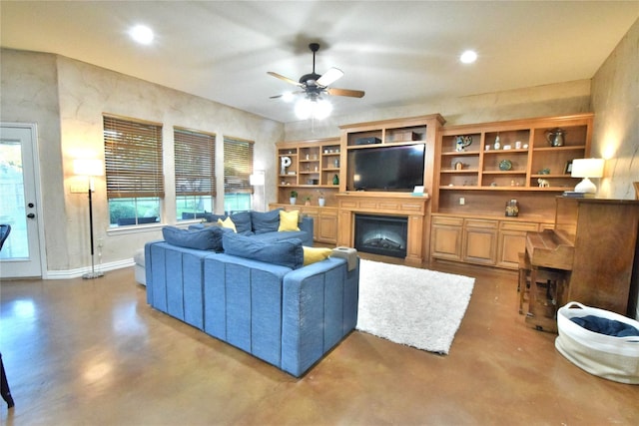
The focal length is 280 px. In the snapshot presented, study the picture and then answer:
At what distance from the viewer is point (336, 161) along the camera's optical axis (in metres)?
6.50

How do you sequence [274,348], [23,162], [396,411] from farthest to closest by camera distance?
[23,162]
[274,348]
[396,411]

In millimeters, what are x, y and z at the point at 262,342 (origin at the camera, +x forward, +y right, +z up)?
(2098, -432, -978)

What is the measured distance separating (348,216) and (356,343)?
3.55 meters

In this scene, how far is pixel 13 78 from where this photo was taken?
11.8 feet

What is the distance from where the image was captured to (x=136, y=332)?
2.53 meters

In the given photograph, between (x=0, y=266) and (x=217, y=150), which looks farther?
(x=217, y=150)

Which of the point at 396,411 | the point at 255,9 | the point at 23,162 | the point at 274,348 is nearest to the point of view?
the point at 396,411

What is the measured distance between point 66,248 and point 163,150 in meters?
2.07

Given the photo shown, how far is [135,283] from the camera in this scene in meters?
3.77

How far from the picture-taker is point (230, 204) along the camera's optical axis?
252 inches

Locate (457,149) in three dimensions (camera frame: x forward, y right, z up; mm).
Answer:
(5020, 2493, 1152)

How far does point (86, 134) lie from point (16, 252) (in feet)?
6.19

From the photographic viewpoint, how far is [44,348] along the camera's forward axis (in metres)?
2.27

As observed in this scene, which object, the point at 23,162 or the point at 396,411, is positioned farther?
the point at 23,162

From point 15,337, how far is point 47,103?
3.06 m

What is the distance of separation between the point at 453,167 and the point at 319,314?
169 inches

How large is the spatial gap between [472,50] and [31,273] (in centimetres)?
651

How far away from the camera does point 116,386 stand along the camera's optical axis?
6.08 ft

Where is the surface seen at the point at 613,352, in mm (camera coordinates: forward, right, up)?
(1963, 2073, -985)

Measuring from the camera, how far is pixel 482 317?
115 inches

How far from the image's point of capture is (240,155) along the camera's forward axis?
21.0 ft

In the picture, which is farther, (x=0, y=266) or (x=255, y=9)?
(x=0, y=266)
